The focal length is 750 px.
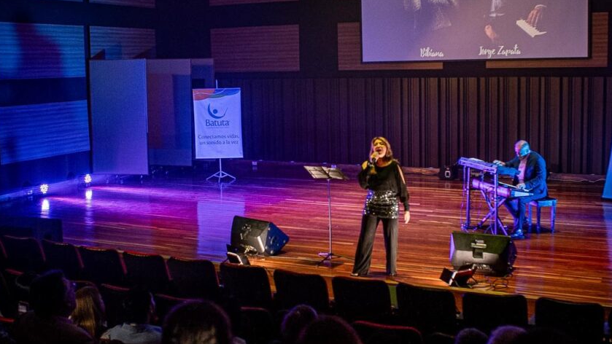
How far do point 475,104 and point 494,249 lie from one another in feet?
22.5

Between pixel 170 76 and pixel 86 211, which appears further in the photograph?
pixel 170 76

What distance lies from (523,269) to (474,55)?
21.3 ft

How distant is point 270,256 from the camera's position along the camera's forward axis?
8.97m

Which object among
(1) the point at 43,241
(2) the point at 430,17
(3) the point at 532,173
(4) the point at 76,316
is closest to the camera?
(4) the point at 76,316

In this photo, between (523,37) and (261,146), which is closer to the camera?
(523,37)

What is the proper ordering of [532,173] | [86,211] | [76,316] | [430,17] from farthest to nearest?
[430,17], [86,211], [532,173], [76,316]

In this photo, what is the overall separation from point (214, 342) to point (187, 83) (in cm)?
1241

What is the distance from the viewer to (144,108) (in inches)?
543

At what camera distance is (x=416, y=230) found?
992 cm

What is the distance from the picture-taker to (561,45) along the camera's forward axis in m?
12.9

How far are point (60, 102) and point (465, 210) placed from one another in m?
7.52

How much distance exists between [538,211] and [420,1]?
229 inches

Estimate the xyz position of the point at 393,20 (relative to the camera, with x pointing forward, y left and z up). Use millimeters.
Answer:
(14294, -1677, 2914)

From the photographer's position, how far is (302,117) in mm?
15727

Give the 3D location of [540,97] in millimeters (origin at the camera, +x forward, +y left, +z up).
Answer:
(13412, -4205, 1343)

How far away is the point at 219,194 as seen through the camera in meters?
12.9

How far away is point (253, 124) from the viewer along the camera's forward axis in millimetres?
16240

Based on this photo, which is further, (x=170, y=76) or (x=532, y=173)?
(x=170, y=76)

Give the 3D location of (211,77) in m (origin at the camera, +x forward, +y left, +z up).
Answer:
(14.92, 1.88, 1.88)

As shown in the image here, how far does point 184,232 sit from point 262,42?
6.64 metres

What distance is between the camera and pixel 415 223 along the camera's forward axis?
33.9ft

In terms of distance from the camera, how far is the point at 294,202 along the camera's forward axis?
1207cm
